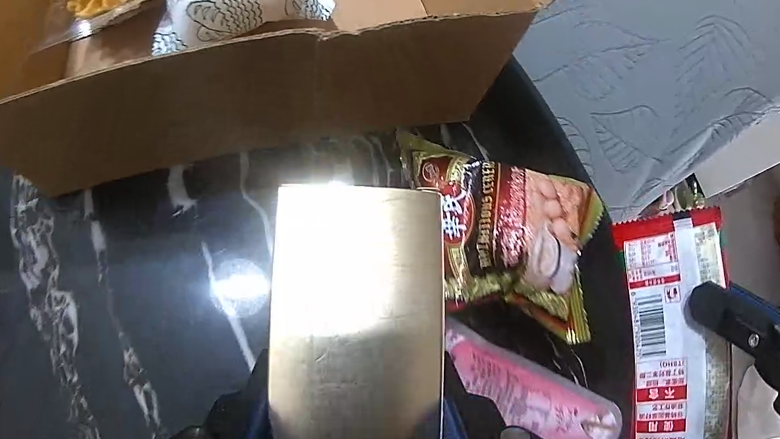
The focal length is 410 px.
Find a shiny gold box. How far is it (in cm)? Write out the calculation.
Position in the image: (356, 337)
Edges: (268, 369), (442, 374)
Apparent size = √((442 − 268)² + (374 − 369)²) = 174 px
Physical size ≈ 4.3 cm
Depth = focal length × physical size ÷ apparent size = 410 × 4.3 ÷ 174 = 10.1 cm
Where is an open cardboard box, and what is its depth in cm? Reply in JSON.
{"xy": [247, 100], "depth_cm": 14.1}
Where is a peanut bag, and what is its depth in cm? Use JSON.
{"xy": [517, 238], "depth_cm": 14.7}
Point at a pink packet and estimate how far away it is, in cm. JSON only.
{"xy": [531, 403], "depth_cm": 16.7}
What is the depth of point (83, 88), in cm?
10.2
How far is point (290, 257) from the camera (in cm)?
10.1
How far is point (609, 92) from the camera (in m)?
0.394
